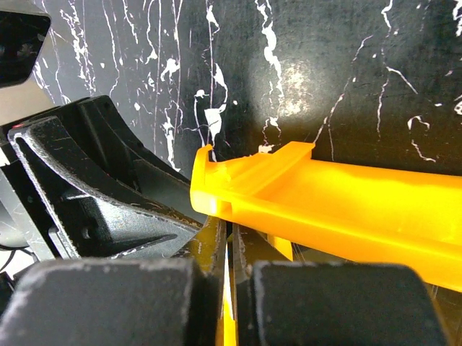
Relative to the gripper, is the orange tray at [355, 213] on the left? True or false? False
